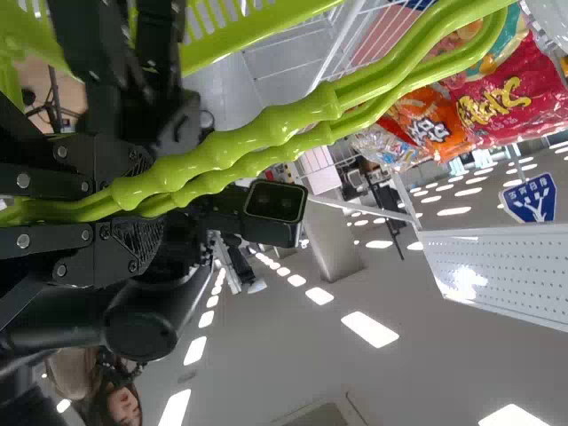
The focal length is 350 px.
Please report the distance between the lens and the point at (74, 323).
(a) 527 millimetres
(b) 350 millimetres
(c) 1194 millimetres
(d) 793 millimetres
b
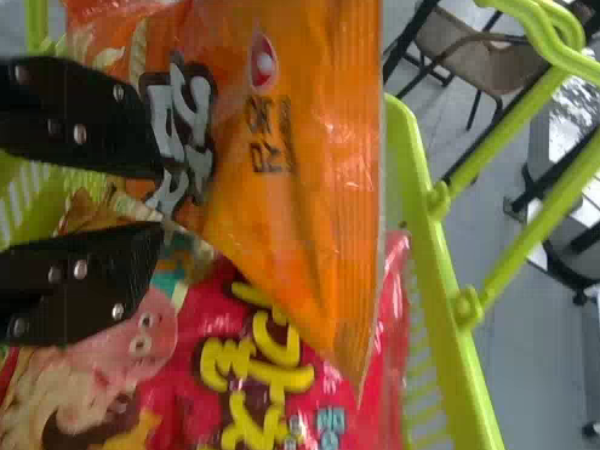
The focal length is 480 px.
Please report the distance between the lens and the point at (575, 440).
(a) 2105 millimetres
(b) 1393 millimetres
b
